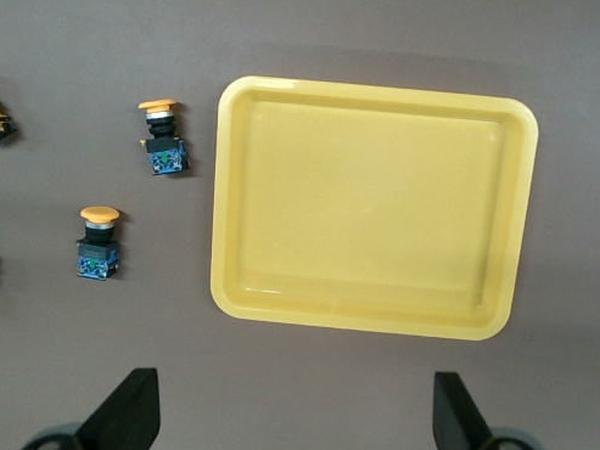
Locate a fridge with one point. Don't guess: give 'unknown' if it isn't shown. unknown
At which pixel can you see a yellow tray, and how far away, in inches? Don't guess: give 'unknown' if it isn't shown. [223, 198], 20 inches
